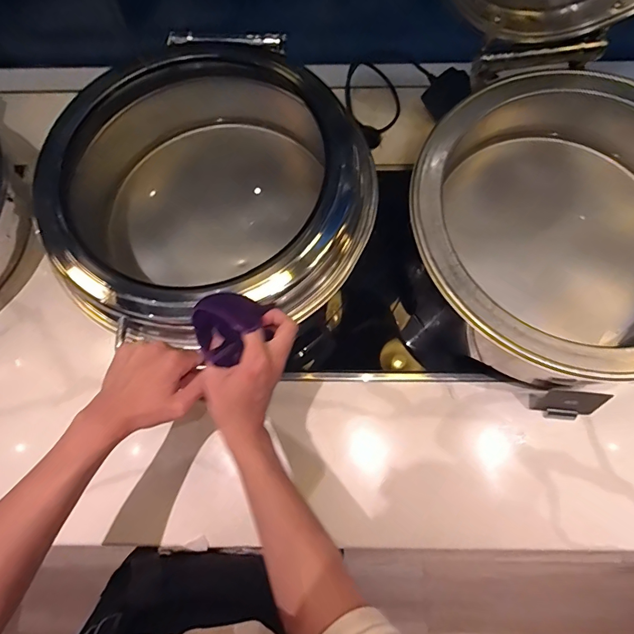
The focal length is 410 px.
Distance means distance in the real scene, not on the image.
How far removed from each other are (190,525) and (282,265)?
0.375m

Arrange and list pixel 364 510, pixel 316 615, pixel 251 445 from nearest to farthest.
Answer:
pixel 316 615 < pixel 251 445 < pixel 364 510

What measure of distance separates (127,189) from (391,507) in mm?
608

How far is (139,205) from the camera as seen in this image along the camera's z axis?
2.072 ft

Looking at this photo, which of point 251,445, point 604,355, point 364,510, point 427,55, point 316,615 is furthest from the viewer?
point 427,55

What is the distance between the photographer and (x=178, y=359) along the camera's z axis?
414 millimetres

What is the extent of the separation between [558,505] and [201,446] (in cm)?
49.2

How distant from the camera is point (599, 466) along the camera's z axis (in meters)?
0.570

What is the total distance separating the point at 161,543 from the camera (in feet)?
1.782

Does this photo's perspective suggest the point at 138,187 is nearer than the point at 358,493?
No

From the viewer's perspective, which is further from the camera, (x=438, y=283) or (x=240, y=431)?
(x=438, y=283)

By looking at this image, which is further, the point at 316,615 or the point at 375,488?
the point at 375,488

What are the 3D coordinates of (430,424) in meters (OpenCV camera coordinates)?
(0.162, 0.154, 0.585)

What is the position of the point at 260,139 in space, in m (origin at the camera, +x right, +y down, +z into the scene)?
(-0.088, -0.277, 0.638)

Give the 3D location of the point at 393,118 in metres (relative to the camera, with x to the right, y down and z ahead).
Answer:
(0.138, -0.358, 0.739)

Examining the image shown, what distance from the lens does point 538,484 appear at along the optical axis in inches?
22.13

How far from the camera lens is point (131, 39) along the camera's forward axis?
0.830 meters

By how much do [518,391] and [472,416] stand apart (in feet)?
0.254

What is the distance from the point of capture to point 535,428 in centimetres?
58.4

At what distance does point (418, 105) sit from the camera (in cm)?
74.7

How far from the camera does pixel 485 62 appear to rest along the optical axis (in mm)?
559

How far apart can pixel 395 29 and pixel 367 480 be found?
0.739 metres

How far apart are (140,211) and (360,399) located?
438mm
